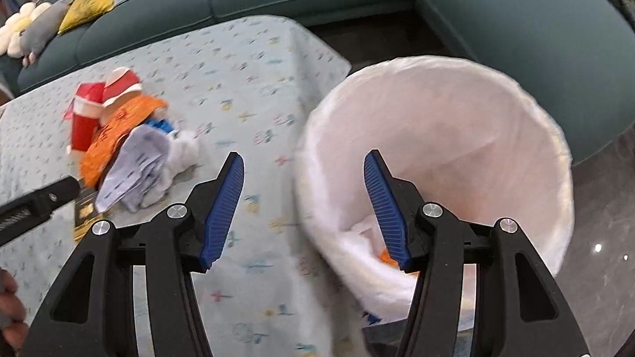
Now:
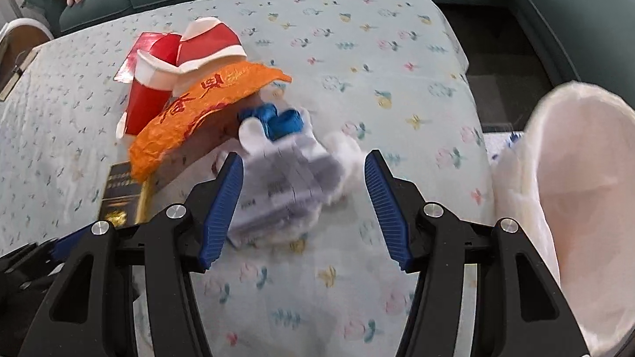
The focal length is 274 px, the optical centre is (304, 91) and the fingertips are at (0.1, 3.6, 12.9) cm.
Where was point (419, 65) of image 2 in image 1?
[257, 76]
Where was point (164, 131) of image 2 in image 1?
[98, 153]
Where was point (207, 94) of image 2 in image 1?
[118, 124]
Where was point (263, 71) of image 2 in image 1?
[150, 102]
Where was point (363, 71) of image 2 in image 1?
[217, 88]
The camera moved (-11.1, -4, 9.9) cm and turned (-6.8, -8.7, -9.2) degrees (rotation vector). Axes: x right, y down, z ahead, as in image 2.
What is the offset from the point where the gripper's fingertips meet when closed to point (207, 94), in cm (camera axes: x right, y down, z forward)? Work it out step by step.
Match in image 1: (118, 124)
Lens distortion: too large to triangulate
Depth: about 19.8 cm
Right of the camera: about -7.3 cm
Down from the camera: about 0.2 cm
From the fingertips = (right, down, depth) - fingertips = (-7.3, 0.2, 19.8) - (0.1, 3.6, 12.9) = (-7.4, -3.4, 6.9) cm
Between the fingers? no
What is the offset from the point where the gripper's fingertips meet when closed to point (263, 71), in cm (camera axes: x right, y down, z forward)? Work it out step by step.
Match in image 1: (150, 102)
Lens distortion: too large to triangulate
Depth: about 21.5 cm
Right of the camera = (x - centre x) * depth / focal length = (263 - 304) * 21.5 / 274 = -3.2 cm
Down from the camera = (y - centre y) * depth / focal length = (71 - 91) * 21.5 / 274 = -1.6 cm
From the fingertips = (right, down, depth) - fingertips = (-3.2, -1.6, 21.5) - (0.1, 3.6, 12.9) = (-3.3, -5.2, 8.6) cm
Between the fingers? no
